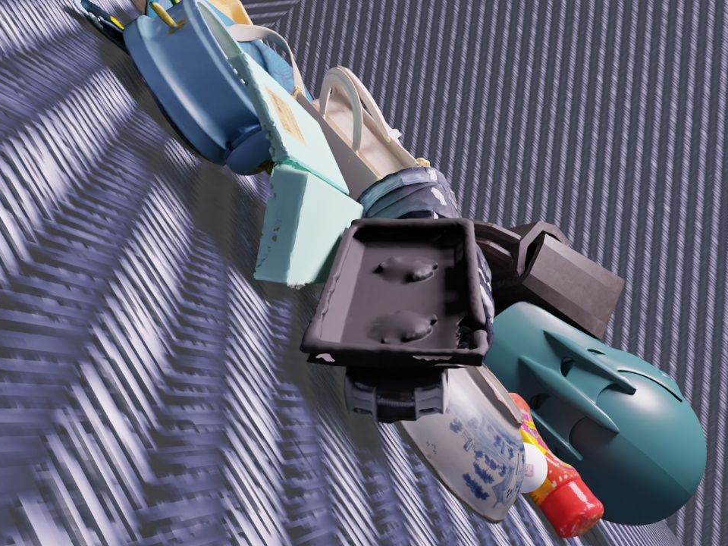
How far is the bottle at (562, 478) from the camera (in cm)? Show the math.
Endpoints: (509, 394), (601, 518)
Real span ≈ 14.1 cm
Span in the image = √((601 − 509)² + (518 − 394)²) = 154 px
Focal length ≈ 700 px
Depth = focal length × real span / span in the image = 700 × 14.1 / 154 = 64.1 cm
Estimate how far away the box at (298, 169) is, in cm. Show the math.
Endpoints: (249, 56), (274, 282)
Real span ≈ 15.4 cm
Span in the image = √((274 − 249)² + (282 − 56)²) = 227 px
Depth = focal length × real span / span in the image = 700 × 15.4 / 227 = 47.5 cm
